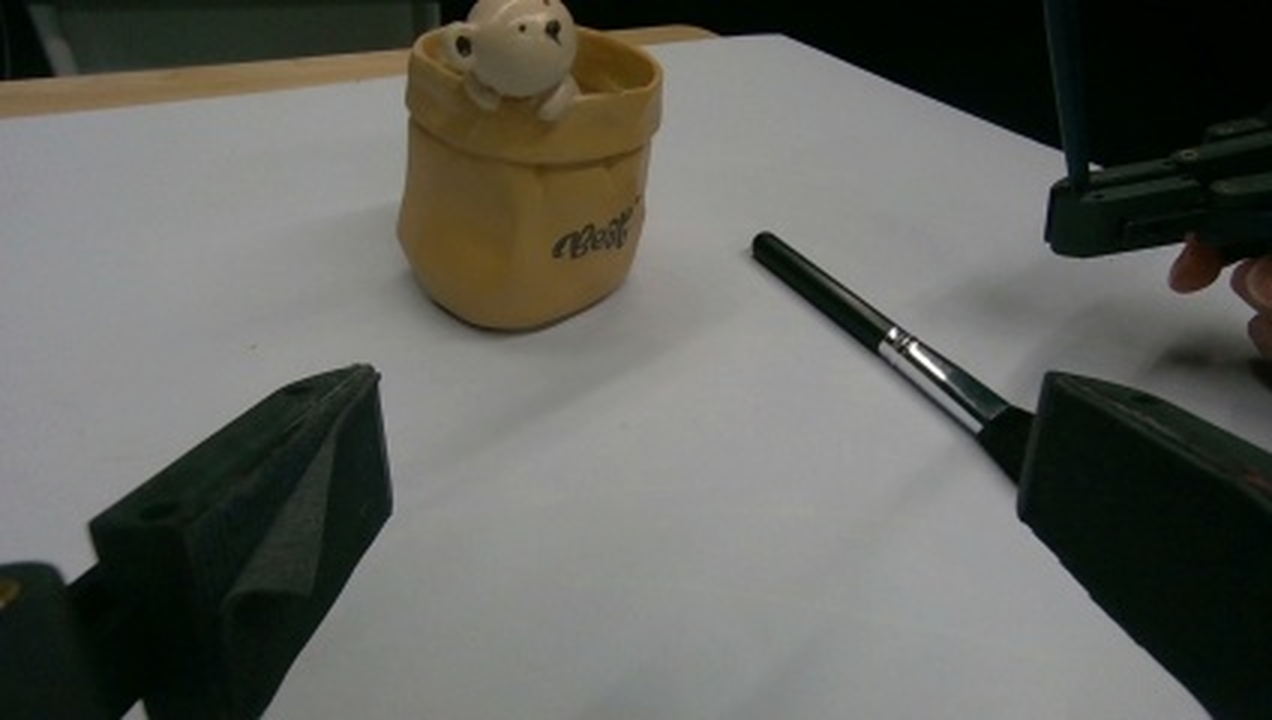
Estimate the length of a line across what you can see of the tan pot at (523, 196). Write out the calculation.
True size ≈ 7.3 cm
Opposite edges: (408, 171), (642, 183)
Apparent size = √((642 − 408)² + (183 − 171)²) = 234 px
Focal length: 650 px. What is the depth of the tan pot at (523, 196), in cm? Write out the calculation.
Depth = focal length × true size ÷ apparent size = 650 × 7.3 ÷ 234 = 20.3 cm
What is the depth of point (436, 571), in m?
0.151
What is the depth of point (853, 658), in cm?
15.2
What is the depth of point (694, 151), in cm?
35.6
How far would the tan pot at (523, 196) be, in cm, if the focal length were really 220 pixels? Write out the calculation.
Depth = focal length × true size ÷ apparent size = 220 × 7.3 ÷ 234 = 6.9 cm
